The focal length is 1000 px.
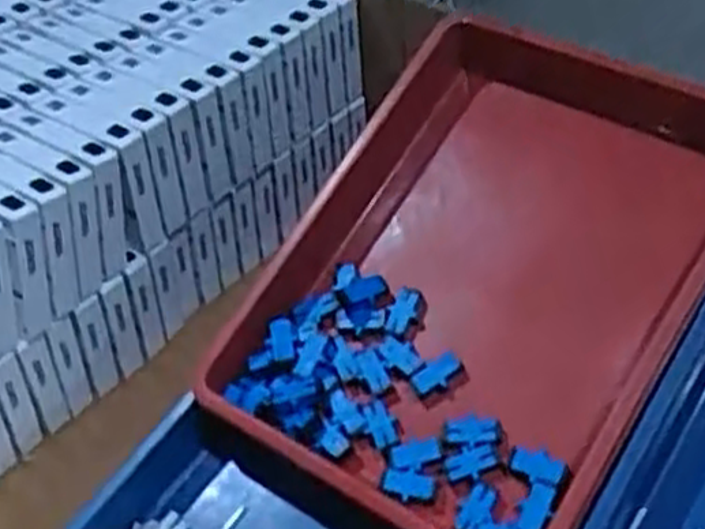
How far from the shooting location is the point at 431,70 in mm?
665

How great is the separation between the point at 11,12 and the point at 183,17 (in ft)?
0.421

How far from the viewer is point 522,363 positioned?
23.47 inches

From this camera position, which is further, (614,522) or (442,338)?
(442,338)

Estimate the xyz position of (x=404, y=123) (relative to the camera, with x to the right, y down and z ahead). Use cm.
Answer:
(3.5, -9.5, 66.9)

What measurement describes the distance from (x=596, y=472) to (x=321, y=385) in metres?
0.175

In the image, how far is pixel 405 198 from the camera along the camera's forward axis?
68.3 centimetres

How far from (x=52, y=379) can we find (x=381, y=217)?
244 millimetres

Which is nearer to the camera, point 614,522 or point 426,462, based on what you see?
point 614,522

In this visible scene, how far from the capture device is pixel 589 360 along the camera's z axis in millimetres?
580

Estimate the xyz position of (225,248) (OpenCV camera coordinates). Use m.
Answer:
(-0.097, -0.012, 0.759)

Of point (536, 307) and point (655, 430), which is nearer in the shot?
point (655, 430)

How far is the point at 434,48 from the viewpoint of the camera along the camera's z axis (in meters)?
0.664

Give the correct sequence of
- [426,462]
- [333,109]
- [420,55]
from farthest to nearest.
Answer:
[333,109] → [420,55] → [426,462]

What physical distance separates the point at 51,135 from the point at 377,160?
211 mm

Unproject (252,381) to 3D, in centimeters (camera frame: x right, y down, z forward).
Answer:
(-6.1, 7.2, 61.5)

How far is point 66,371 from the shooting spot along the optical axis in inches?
25.74

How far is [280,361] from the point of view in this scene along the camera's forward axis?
2.014 feet

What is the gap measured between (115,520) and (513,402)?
242mm

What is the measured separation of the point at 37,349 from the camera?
2.064ft

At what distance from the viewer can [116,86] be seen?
0.677m

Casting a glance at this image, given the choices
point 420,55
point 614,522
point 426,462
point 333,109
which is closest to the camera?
point 614,522

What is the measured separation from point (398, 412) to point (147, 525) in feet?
0.540
